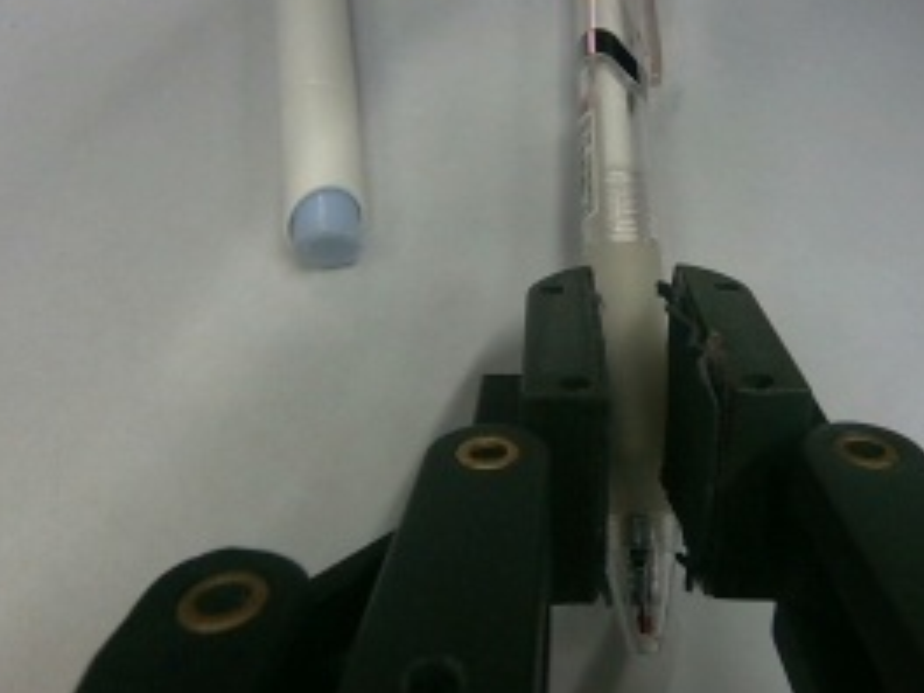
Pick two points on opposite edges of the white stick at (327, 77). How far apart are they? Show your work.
Real size ≈ 1.2 cm
Edges: (282, 79), (356, 76)
Size in pixels = √((356 - 282)² + (79 - 76)²) = 74 px
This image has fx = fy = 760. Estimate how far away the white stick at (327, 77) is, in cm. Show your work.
Depth = focal length × real size / size in pixels = 760 × 1.2 / 74 = 12.3 cm
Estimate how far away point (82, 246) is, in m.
0.124
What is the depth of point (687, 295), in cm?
9.5
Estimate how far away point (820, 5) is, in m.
0.152
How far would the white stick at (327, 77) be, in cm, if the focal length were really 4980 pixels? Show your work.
Depth = focal length × real size / size in pixels = 4980 × 1.2 / 74 = 80.8 cm
